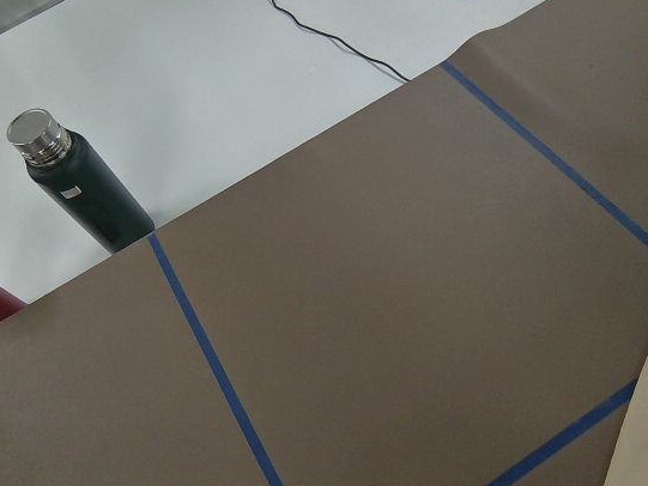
The depth of the spot at pixel (119, 220) is 65.5 centimeters.
The camera sees the spot at pixel (507, 171) at a depth of 58.3 centimeters.
Of the spot at pixel (491, 73) and the spot at pixel (556, 454), nearest the camera position is the spot at pixel (556, 454).
